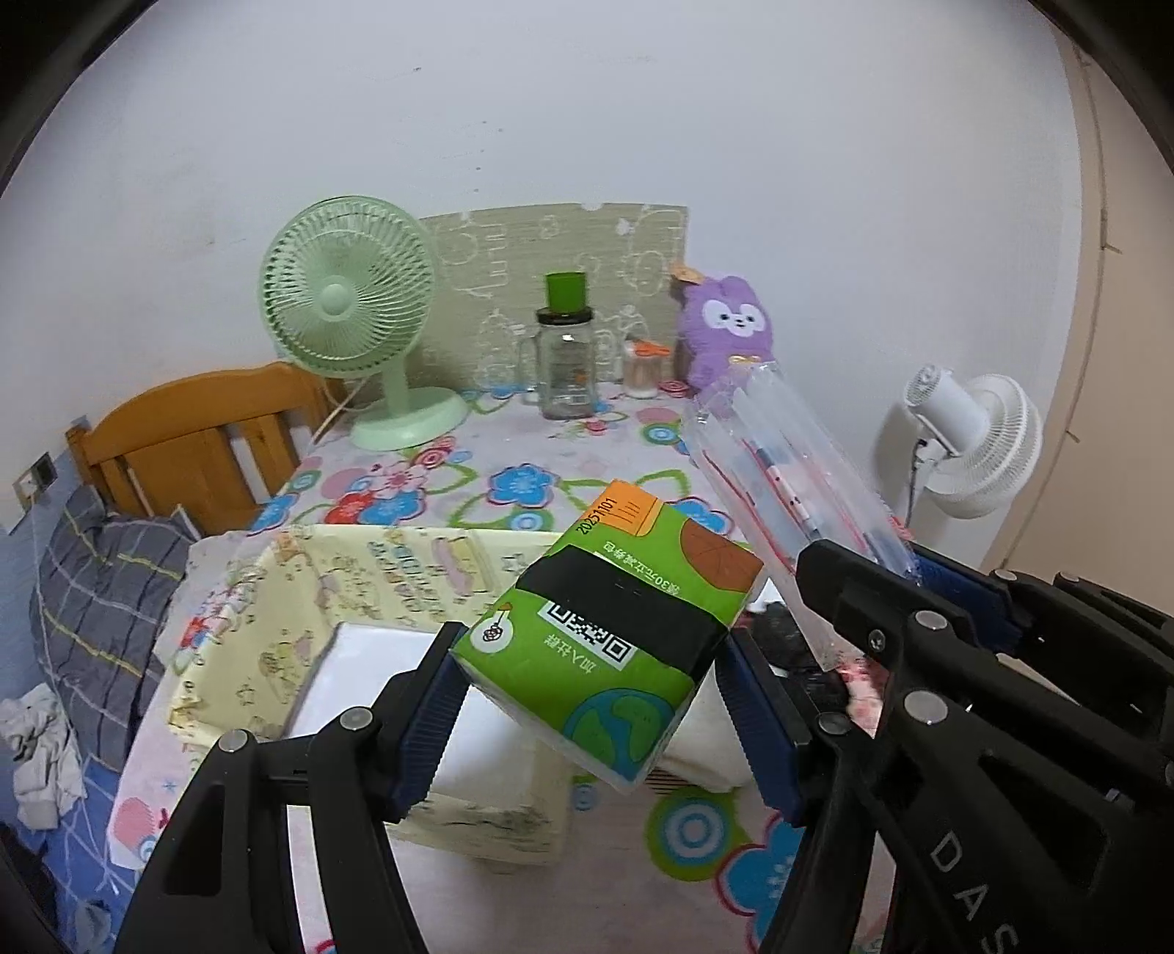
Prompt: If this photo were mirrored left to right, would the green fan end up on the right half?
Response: Yes.

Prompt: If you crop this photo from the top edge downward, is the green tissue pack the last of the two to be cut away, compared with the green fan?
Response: Yes.

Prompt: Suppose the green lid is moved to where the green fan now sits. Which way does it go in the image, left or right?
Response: Left.

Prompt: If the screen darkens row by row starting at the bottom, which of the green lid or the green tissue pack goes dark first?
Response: The green tissue pack.

